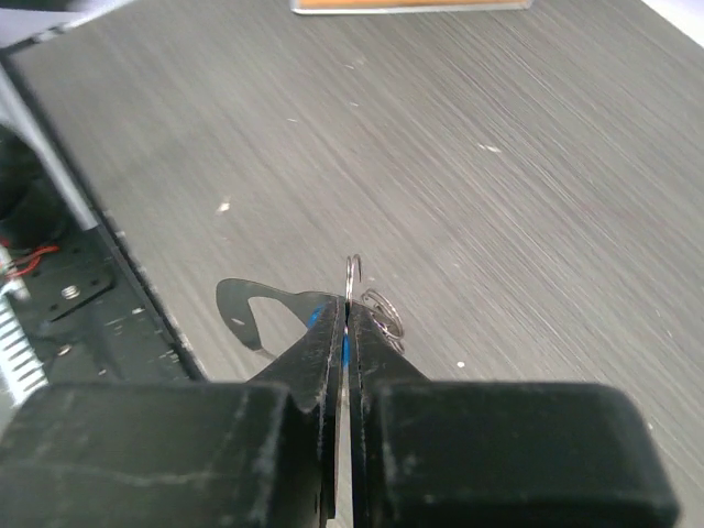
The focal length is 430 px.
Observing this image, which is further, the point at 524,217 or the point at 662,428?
the point at 524,217

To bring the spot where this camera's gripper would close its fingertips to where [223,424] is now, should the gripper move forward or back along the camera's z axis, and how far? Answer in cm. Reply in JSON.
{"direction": "back", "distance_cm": 11.4}

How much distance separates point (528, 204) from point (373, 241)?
169 millimetres

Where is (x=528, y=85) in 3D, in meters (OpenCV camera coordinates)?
(0.206, -0.210, 0.504)

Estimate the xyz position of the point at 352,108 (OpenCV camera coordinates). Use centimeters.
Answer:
(-0.1, -17.5, 48.5)

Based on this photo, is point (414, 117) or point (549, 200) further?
point (414, 117)

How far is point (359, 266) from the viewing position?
41.5 centimetres

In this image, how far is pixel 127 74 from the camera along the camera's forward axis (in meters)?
0.49

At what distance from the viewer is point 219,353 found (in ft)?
1.26

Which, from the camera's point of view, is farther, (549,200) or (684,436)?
(549,200)

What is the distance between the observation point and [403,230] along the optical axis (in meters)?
0.43

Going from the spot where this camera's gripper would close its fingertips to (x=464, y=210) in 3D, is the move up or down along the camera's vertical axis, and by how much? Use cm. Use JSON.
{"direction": "up", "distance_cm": 7.2}

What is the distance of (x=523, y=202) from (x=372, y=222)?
6.29 inches

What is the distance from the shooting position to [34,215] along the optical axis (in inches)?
14.67

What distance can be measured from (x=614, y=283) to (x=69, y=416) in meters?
0.47

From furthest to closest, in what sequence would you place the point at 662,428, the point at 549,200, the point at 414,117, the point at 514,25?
the point at 514,25 → the point at 414,117 → the point at 549,200 → the point at 662,428

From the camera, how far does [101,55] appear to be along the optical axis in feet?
1.65

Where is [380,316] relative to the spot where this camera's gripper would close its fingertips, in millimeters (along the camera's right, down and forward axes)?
(27, 31, 247)

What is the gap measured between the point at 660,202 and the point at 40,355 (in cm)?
62.4

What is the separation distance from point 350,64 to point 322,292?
0.926ft

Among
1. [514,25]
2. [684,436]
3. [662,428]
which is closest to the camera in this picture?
[662,428]

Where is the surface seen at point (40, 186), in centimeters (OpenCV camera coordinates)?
(-27.5, -6.7, 37.3)

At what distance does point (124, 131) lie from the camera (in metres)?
0.47

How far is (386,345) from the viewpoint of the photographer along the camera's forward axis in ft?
0.34

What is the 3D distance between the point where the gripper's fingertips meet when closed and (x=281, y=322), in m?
0.26

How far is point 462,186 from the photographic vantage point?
1.485ft

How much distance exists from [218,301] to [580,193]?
38.6cm
